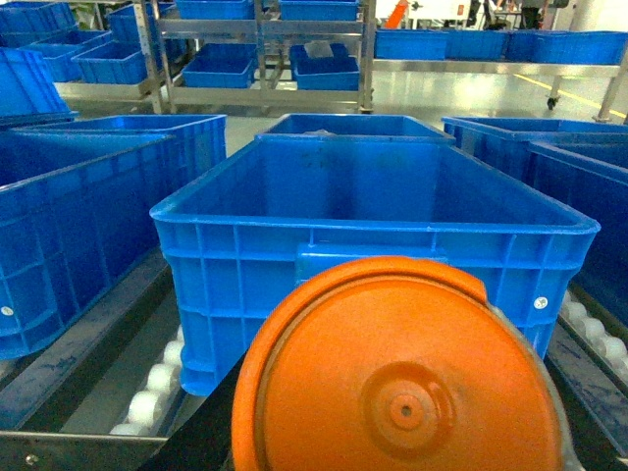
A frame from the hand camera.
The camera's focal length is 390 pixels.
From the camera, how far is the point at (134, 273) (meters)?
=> The distance between the lens and the point at (134, 273) is 0.498 m.
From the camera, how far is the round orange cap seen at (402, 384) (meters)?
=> The distance between the lens and the round orange cap seen at (402, 384) is 0.077 m.
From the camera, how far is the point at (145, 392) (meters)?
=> The distance between the lens and the point at (145, 392) is 0.345 m.
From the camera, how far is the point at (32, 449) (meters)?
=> The distance between the lens and the point at (32, 449) is 0.282 m.
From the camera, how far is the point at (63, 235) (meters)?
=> The distance between the lens and the point at (63, 235) is 0.406 m.
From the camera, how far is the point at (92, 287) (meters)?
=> The distance between the lens and the point at (92, 287) is 0.459 m.
